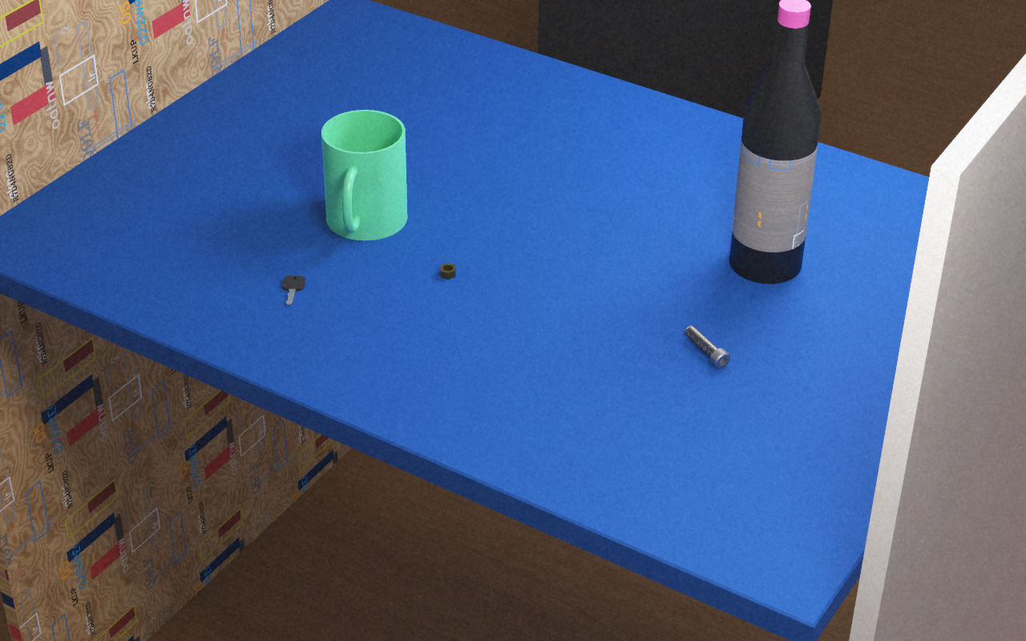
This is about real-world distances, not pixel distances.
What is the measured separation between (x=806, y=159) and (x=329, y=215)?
507 millimetres

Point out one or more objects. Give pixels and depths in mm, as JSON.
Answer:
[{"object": "bolt", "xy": [708, 348], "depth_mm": 1829}, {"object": "mug", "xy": [365, 178], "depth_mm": 1943}]

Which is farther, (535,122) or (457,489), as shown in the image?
(535,122)

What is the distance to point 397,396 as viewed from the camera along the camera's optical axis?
1.785 m

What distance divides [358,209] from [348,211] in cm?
4.2

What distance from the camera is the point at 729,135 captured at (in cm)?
216.8

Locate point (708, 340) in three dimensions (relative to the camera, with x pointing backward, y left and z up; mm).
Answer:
(-1838, -191, -20)

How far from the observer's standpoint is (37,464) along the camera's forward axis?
2221 mm

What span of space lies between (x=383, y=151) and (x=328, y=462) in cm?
99.3

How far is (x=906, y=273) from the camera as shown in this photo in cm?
195.5

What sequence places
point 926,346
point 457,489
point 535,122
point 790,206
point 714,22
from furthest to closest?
1. point 714,22
2. point 535,122
3. point 790,206
4. point 457,489
5. point 926,346

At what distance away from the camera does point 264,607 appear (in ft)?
8.568

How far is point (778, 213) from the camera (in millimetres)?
1884

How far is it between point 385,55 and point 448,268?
46.2cm

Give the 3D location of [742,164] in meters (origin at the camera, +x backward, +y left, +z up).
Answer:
(-1.880, -0.230, 0.156)

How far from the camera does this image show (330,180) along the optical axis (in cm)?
196.4

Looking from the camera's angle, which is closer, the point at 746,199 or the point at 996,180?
the point at 996,180

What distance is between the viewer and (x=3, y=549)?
7.281ft
